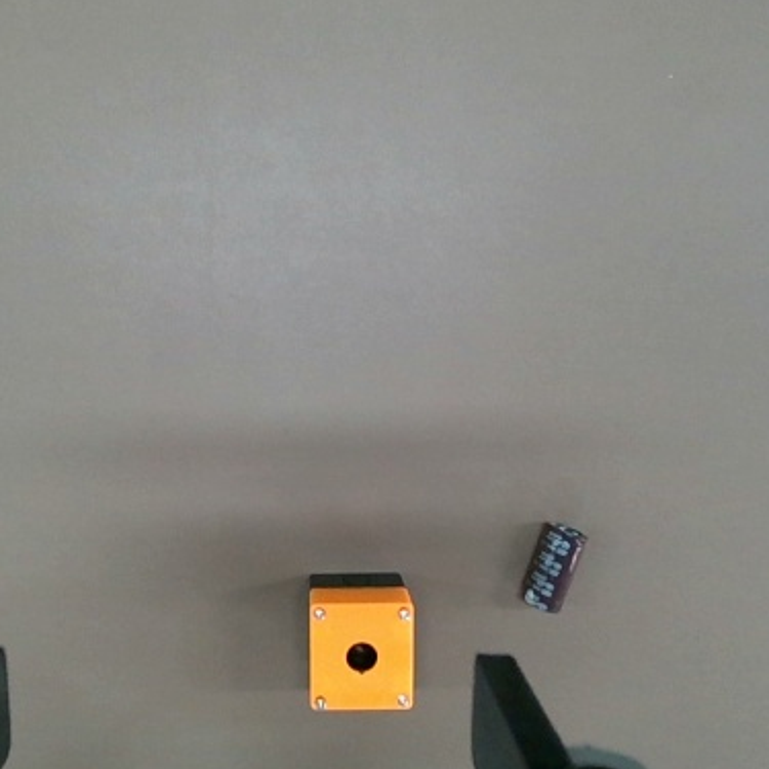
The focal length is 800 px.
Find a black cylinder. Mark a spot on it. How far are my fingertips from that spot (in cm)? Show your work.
Where the fingertips would meet: pixel (248, 673), depth ≈ 16.4 cm
Black cylinder: pixel (556, 564), depth ≈ 58.4 cm
Forward = object depth - fingertip depth = 58.4 - 16.4 = 42.0 cm
Right of the fingertips ≈ 20.0 cm
Down from the fingertips ≈ 7.3 cm
Distance = √(forward² + right² + down²) = √(42.0² + 20.0² + 7.3²) = 47.1 cm
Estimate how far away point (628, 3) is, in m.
0.561
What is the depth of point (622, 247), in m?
0.581
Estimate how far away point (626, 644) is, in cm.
61.6
